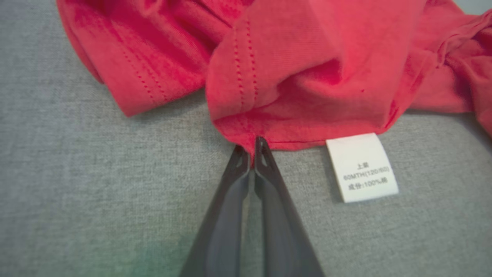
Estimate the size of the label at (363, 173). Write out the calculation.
Physical size: about 3.2 cm
Endpoints: (353, 135), (371, 198)
Apparent size = sqrt((371 - 353)^2 + (198 - 135)^2) = 66 px
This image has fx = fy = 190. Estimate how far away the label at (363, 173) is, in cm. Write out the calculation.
Distance = focal length * physical size / apparent size = 190 * 3.2 / 66 = 9.2 cm
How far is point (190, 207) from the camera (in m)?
0.078
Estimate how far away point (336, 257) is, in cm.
8.4
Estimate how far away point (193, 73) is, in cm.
8.8
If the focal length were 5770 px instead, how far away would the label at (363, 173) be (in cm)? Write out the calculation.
Distance = focal length * physical size / apparent size = 5770 * 3.2 / 66 = 279.8 cm
